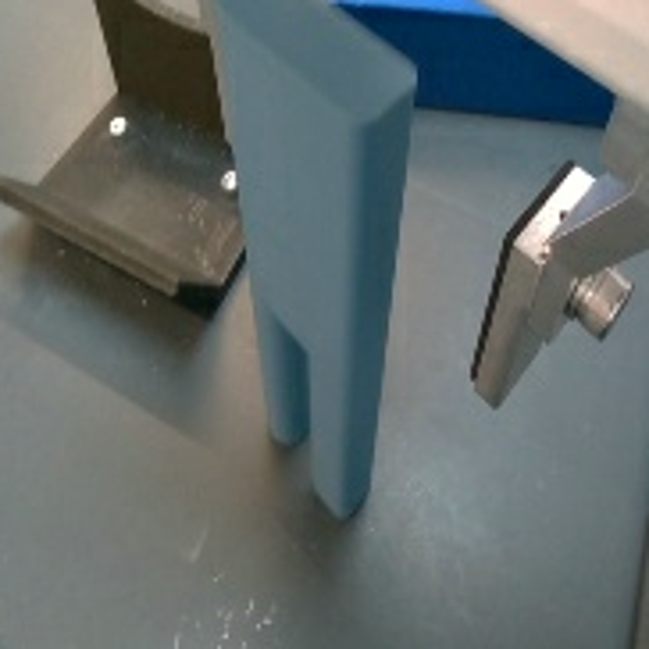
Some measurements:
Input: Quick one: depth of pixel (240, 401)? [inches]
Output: 10.0 inches.
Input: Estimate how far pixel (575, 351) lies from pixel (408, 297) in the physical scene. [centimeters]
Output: 8.3 centimeters.
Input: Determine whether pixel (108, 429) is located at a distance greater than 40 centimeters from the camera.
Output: Nope.
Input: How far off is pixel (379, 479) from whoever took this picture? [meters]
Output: 0.236 meters.
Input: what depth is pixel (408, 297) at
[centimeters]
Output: 28.0 centimeters.
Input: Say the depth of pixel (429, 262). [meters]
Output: 0.290 meters.
